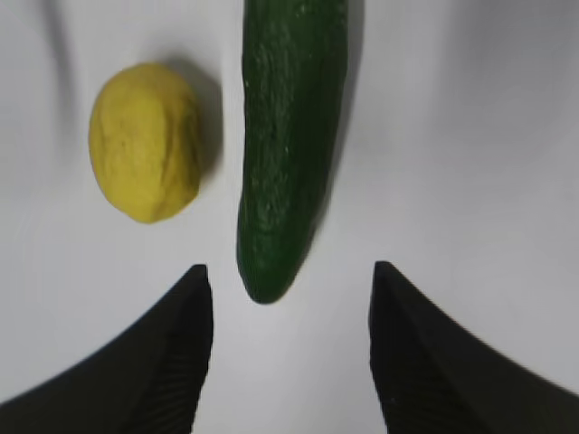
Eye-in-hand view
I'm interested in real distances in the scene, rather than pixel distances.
Query: Work out how far the spot at (104, 313) is from the spot at (256, 148).
Result: 16.2 centimetres
Query: Work out how far the spot at (128, 356) is from the spot at (251, 334).
Result: 19.1 centimetres
Query: Work out how far the spot at (174, 161) is from the spot at (300, 360).
Result: 14.4 centimetres
Query: Compare the depth of the spot at (174, 161) and the spot at (104, 313); which is closer to the camera?
Result: The spot at (174, 161)
Query: How much greater is the camera distance to the spot at (300, 360) than to the spot at (317, 174)?
Result: 7.5 centimetres
Query: Do you think the spot at (256, 148) or the spot at (128, 356) is closer to the camera?
Result: The spot at (128, 356)
Query: How far away does the spot at (251, 334) sit from the point where this was shot?
Result: 26.0 centimetres
